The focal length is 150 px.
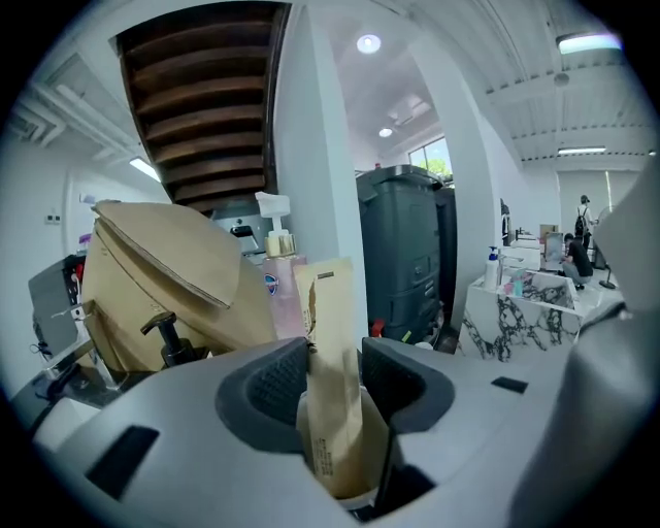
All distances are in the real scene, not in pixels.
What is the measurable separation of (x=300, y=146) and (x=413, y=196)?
0.632 metres

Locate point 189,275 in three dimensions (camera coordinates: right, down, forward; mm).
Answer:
(-199, 19, 171)

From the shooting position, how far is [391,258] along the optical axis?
674mm

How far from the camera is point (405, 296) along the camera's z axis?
0.684 m

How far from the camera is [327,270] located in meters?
0.124

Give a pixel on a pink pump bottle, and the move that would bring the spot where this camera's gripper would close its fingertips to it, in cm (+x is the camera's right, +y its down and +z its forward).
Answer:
[277, 293], offset (-7.5, -1.4, 7.4)

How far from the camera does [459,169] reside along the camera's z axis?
0.714 m

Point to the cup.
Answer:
[352, 500]

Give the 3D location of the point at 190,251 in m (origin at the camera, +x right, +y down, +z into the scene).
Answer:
(-0.250, -0.019, 0.218)

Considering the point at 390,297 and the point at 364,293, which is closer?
the point at 364,293

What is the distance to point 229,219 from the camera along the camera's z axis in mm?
975

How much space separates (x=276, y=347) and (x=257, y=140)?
1861 millimetres

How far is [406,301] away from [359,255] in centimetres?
36.9

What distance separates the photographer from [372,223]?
0.694m

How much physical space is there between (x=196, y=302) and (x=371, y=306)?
71.2 centimetres

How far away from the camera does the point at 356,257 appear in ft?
1.752

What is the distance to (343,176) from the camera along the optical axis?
0.481 meters

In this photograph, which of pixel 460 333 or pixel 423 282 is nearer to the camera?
pixel 460 333

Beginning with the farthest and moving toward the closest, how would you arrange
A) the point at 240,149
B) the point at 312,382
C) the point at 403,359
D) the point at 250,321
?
the point at 240,149 > the point at 250,321 > the point at 312,382 > the point at 403,359
